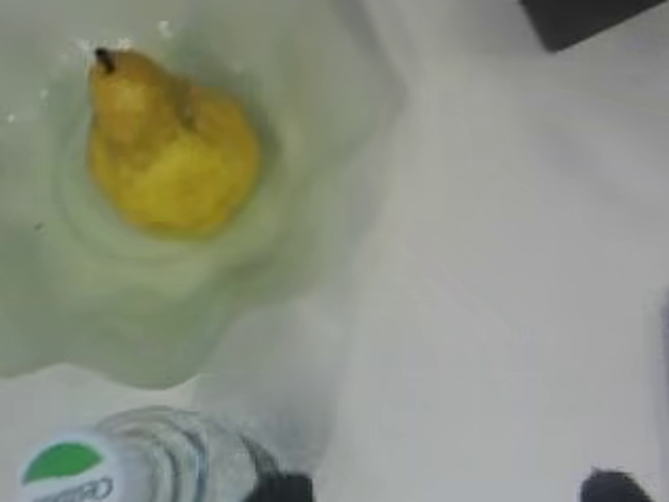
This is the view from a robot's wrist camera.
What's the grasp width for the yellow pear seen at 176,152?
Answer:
Looks like 7.1 cm.
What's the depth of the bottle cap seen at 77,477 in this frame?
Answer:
Around 27.4 cm.
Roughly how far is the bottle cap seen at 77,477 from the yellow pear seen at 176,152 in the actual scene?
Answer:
Roughly 17.6 cm.
